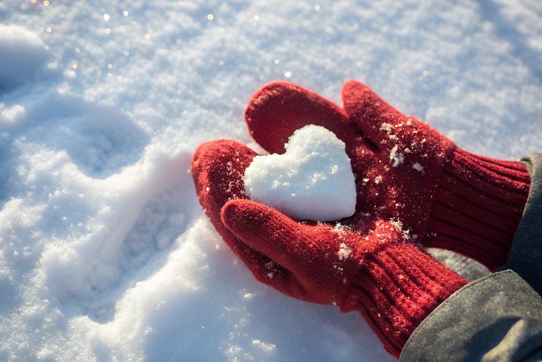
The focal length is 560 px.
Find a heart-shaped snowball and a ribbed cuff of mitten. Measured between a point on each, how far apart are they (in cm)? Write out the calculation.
Heart-shaped snowball: pixel (305, 177), depth ≈ 47.2 cm
Ribbed cuff of mitten: pixel (399, 291), depth ≈ 43.5 cm
Difference in the image plane ≈ 11.3 cm
Depth difference = 47.2 - 43.5 = 3.7 cm
Straight-line distance = √(difference in the image plane² + depth difference²) = √(11.3² + 3.7²) = 11.9 cm
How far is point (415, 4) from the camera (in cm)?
62.8
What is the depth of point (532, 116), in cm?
58.2
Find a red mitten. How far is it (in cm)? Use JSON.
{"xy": [405, 169], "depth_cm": 48.2}
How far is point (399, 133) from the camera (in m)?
0.488
